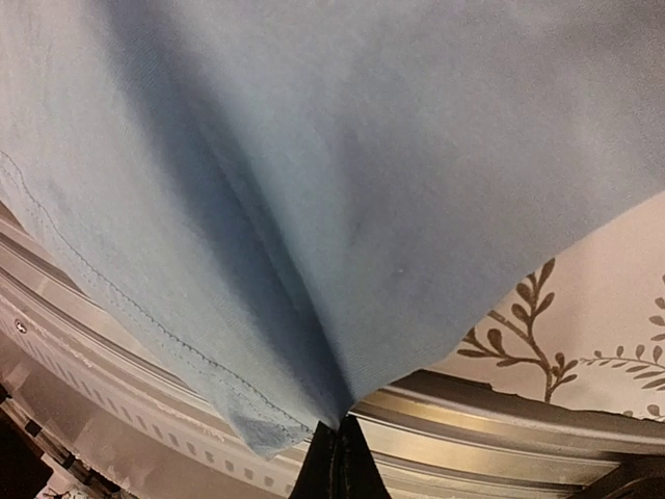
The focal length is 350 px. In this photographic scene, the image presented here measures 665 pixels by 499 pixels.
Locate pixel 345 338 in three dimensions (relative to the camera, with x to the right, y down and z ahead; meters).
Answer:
(0.003, 0.022, 0.084)

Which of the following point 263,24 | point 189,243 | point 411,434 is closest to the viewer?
point 263,24

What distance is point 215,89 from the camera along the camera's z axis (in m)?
0.061

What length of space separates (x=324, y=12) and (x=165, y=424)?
0.600ft

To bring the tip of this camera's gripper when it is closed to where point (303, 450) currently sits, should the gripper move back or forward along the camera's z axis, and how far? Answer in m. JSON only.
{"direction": "forward", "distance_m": 0.028}

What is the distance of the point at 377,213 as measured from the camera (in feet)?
0.217

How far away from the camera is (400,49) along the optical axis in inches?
1.98

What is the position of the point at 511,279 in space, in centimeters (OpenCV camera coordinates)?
(3.6, 0.6, 6.6)

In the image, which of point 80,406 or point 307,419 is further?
point 80,406

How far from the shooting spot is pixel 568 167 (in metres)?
0.052

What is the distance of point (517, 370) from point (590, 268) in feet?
0.108

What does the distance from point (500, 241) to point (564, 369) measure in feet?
0.147

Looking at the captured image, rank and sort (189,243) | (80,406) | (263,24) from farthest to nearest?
(80,406), (189,243), (263,24)

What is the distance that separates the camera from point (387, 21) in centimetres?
4.8

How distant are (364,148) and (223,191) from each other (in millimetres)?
31

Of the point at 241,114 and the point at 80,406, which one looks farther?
the point at 80,406

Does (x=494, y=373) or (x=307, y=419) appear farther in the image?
(x=307, y=419)

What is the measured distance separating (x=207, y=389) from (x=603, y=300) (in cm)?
11.9

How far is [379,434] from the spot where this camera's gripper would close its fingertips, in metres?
0.020

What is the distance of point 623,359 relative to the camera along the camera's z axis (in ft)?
0.225

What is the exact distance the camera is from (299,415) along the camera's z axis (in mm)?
103

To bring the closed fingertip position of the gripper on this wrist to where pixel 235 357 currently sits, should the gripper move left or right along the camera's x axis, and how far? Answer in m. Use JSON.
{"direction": "left", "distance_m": 0.030}

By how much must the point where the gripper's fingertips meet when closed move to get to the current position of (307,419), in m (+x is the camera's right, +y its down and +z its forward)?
(-0.010, 0.001, 0.009)

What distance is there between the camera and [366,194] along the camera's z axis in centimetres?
6.5

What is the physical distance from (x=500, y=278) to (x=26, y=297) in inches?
8.13

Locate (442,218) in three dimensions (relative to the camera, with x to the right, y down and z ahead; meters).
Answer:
(0.020, -0.005, 0.063)

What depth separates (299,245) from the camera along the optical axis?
74mm
